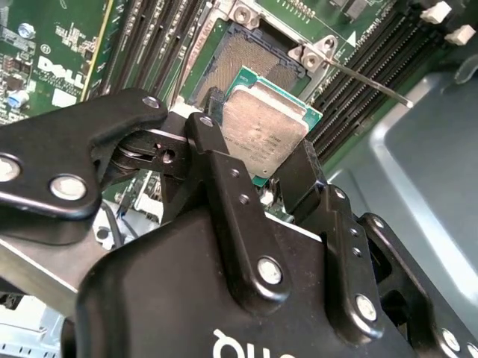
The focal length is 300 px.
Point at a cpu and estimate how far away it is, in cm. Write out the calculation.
Pixel: (266, 132)
Opposite edges: (223, 107), (292, 151)
Apparent size = sqrt((292 - 223)^2 + (151 - 107)^2) = 82 px
Physical size ≈ 4.3 cm
Depth = focal length * physical size / apparent size = 300 * 4.3 / 82 = 15.7 cm
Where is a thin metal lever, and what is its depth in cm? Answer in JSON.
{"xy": [366, 80], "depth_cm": 13.6}
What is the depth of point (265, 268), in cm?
6.6
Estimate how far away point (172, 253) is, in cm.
6.5
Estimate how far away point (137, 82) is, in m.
0.18
